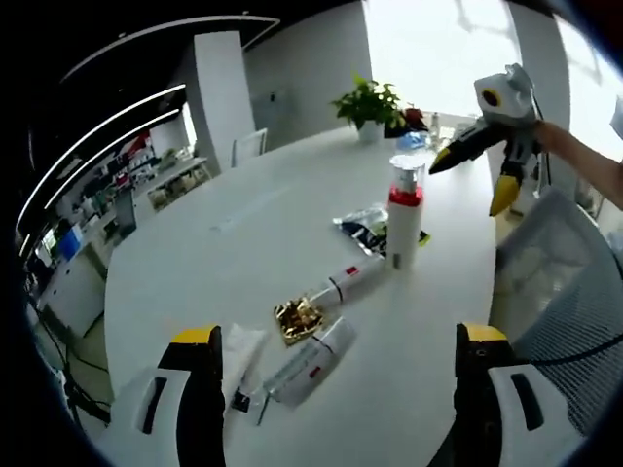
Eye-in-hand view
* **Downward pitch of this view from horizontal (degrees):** 35 degrees
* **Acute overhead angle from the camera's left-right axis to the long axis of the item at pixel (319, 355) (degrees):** 45 degrees
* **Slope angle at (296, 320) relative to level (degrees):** 2 degrees
